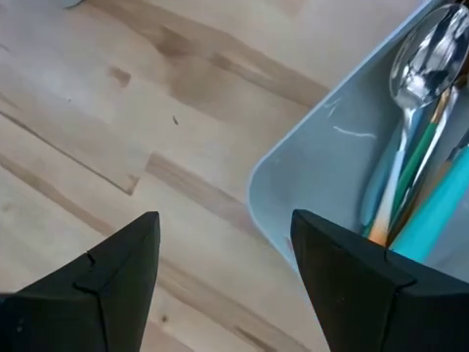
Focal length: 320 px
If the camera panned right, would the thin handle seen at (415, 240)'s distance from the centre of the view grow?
no
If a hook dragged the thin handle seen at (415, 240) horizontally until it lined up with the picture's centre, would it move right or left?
left
